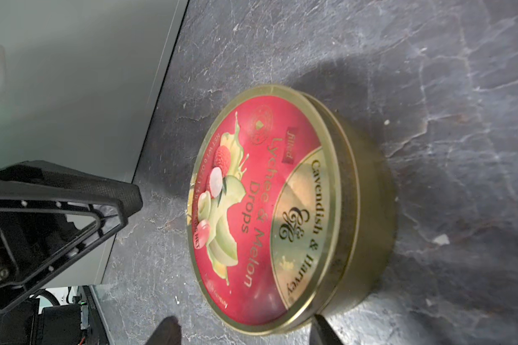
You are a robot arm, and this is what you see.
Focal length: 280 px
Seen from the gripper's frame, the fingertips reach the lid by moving 1 cm right, 3 cm up and 3 cm forward.
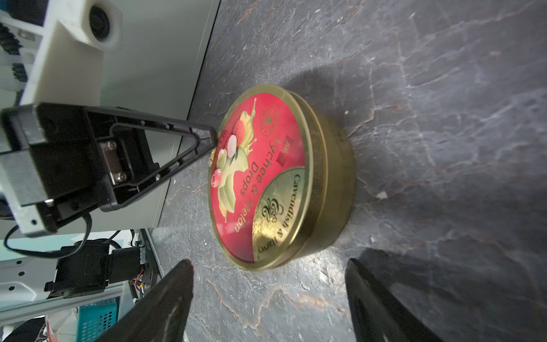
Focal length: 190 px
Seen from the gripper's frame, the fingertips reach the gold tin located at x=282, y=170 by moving 1 cm right, 4 cm up and 2 cm forward.
